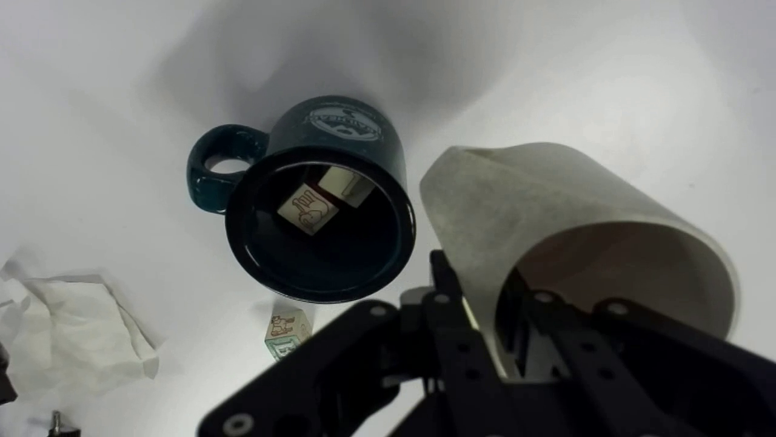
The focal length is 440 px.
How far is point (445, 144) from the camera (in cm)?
31.4
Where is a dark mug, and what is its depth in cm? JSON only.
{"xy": [324, 257], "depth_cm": 28.7}
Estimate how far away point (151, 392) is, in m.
0.483
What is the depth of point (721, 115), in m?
0.305
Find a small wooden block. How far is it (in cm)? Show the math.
Pixel: (289, 329)
Edge pixels: (266, 344), (306, 316)
Size in pixels = √((306 - 266)² + (344 - 316)²) = 49 px
True size ≈ 4.1 cm
Depth = focal length · true size / size in pixels = 440 · 4.1 / 49 = 36.8 cm
